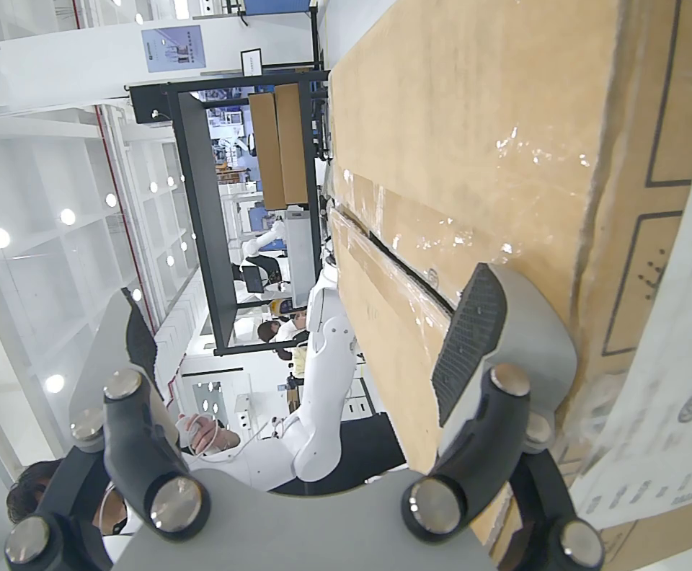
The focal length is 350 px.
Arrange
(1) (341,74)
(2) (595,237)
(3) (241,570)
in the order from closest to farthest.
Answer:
(3) (241,570) → (2) (595,237) → (1) (341,74)

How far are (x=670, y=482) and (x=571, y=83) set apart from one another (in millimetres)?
120

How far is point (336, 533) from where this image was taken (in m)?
0.063

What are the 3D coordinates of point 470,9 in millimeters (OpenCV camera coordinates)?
(36, -78, 92)

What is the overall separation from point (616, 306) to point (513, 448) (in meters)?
0.041

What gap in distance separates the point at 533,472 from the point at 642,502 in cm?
6.5

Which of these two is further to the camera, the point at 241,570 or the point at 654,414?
the point at 654,414

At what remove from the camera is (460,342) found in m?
0.091

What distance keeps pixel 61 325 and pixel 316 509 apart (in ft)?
17.355

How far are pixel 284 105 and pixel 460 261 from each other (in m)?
0.851

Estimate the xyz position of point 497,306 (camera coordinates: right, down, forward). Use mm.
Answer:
(35, 6, 84)

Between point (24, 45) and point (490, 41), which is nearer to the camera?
point (490, 41)

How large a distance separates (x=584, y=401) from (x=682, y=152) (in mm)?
57

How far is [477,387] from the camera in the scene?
77mm

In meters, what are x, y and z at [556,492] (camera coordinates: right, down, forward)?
(0.044, 0.043, 0.076)

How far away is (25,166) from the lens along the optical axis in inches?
141.59

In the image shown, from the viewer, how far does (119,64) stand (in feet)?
10.576

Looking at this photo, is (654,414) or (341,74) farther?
(341,74)

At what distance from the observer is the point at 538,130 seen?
0.263 feet

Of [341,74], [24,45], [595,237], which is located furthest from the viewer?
[24,45]

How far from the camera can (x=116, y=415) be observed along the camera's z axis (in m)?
0.068

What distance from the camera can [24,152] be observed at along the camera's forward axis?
356.0 centimetres

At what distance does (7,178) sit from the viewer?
338.6 cm
